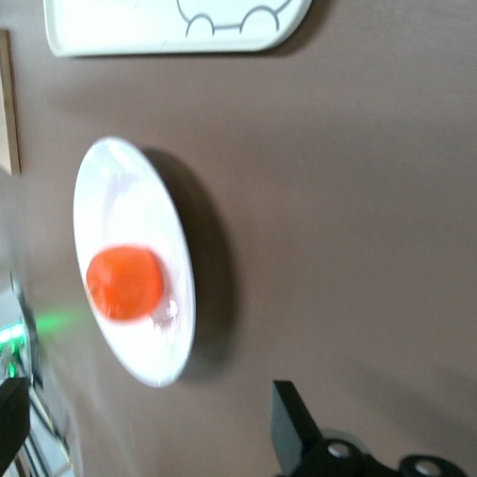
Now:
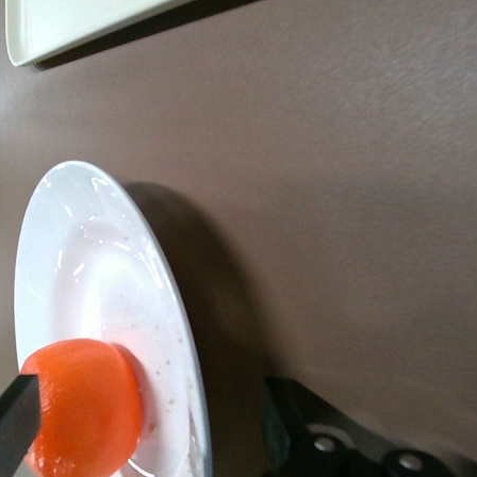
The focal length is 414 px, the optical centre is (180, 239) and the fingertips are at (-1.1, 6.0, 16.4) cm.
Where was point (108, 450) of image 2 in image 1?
[143, 300]
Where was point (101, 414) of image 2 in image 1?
[139, 282]
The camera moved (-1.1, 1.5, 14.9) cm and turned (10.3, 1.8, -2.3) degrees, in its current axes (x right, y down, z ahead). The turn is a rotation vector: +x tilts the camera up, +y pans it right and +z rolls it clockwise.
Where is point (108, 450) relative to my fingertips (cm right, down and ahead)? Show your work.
Same point in image 1: (143, 300)
Lens distortion: small
With the camera's turn undone = (143, 300) rotated by (-10.3, -1.8, 2.3) degrees = (124, 377)
Parallax in y = 377 - 450 = -73 px
Pixels from centre = 377 - 239 = 138 px
Depth = (focal length * move down - pixels from centre * move ahead) / parallax = (414 * 1.5 - 138 * 14.9) / (-73) = (621 - 2056.2) / (-73) = -1435.2 / (-73) = 19.7 cm
Right of the camera ~ -3.5 cm
Down from the camera ~ 10.2 cm
From the fingertips = (right, down, depth) - fingertips = (-3.5, 10.2, 19.7) - (-1.1, 6.0, 16.4) = (-2.4, 4.2, 3.3) cm
Is that point where the fingertips would close? no
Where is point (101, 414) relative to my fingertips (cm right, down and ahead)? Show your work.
Same point in image 1: (139, 282)
Lens distortion: small
With the camera's turn undone = (139, 282) rotated by (-10.3, -1.8, 2.3) degrees = (121, 358)
Parallax in y = 358 - 414 = -56 px
Pixels from centre = 358 - 239 = 119 px
Depth = (focal length * move down - pixels from centre * move ahead) / parallax = (414 * 1.5 - 119 * 14.9) / (-56) = (621 - 1773.1) / (-56) = -1152.1 / (-56) = 20.6 cm
Right of the camera = (x - centre x) * depth / focal length = (101 - 180) * 20.6 / 414 = -3.9 cm
Down from the camera = (y - centre y) * depth / focal length = (414 - 239) * 20.6 / 414 = 8.7 cm
From the fingertips = (right, down, depth) - fingertips = (-3.9, 8.7, 20.6) - (-1.1, 6.0, 16.4) = (-2.8, 2.7, 4.2) cm
Is that point where the fingertips would close? no
